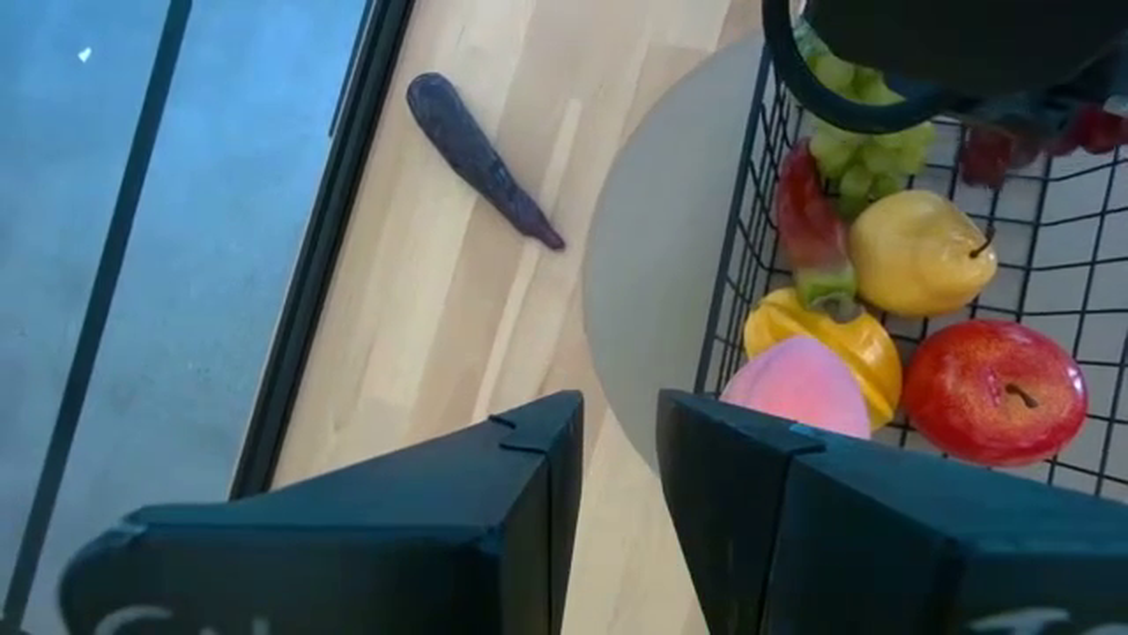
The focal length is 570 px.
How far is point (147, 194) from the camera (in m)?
1.547
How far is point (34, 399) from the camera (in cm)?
159.4
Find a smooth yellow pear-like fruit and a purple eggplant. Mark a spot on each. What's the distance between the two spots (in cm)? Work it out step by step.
Smooth yellow pear-like fruit: at (922, 254), depth ≈ 30.4 cm
Purple eggplant: at (448, 124), depth ≈ 41.2 cm
Gap in the image plane ≈ 29.7 cm
Depth gap = 41.2 - 30.4 = 10.8 cm
Total distance = sqrt(gap in the image plane^2 + depth gap^2) = sqrt(29.7^2 + 10.8^2) = 31.6 cm
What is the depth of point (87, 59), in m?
1.611
